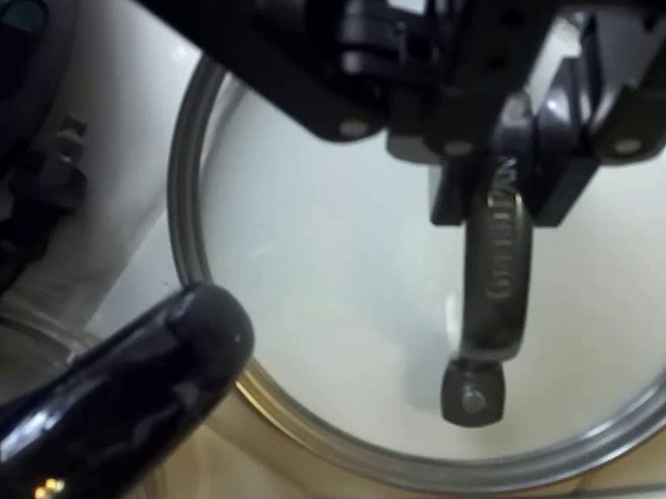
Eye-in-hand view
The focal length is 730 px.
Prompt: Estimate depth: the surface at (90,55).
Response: About 0.217 m.

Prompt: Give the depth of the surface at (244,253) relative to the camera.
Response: About 0.207 m.

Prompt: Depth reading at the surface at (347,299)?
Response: About 0.205 m.

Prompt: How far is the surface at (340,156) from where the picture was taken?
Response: About 0.202 m.

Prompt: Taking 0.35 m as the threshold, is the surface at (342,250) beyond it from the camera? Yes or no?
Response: No.

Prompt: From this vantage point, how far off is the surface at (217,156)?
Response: About 0.207 m.

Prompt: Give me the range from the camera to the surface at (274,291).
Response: About 0.207 m.

